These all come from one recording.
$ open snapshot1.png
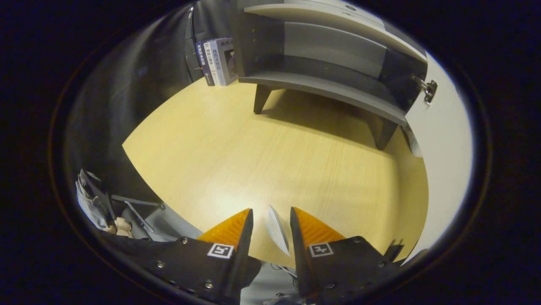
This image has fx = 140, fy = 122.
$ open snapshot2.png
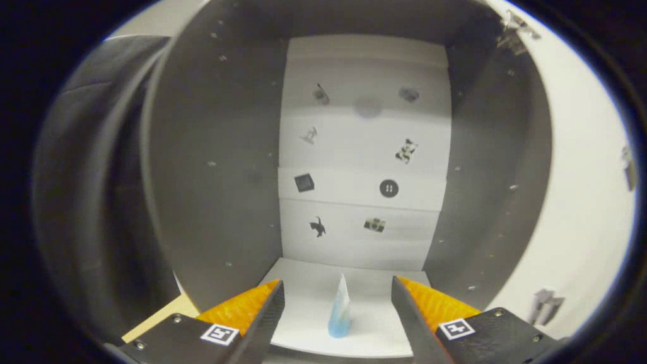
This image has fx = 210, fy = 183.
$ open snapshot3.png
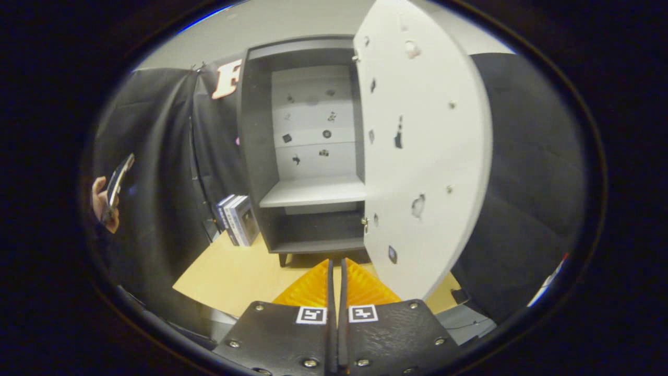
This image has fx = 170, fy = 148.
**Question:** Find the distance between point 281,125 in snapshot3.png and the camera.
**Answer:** Point 281,125 in snapshot3.png sits 63.5 cm from the camera.

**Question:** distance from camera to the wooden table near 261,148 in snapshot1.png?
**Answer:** The wooden table near 261,148 in snapshot1.png has a depth from the camera of 28.0 cm.

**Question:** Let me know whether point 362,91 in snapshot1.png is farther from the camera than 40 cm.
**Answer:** no

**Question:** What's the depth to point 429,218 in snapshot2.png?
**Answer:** The camera sees point 429,218 in snapshot2.png at a depth of 36.7 cm.

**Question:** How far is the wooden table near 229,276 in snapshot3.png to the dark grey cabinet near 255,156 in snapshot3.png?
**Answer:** The distance separating the wooden table near 229,276 in snapshot3.png and the dark grey cabinet near 255,156 in snapshot3.png is roughly 54.3 cm.

